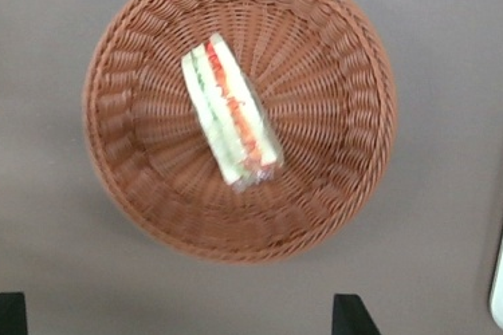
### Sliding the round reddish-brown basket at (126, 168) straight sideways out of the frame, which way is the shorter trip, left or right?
Left.

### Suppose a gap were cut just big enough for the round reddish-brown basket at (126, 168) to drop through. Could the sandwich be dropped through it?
Yes.

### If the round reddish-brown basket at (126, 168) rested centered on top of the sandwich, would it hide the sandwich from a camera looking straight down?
Yes.

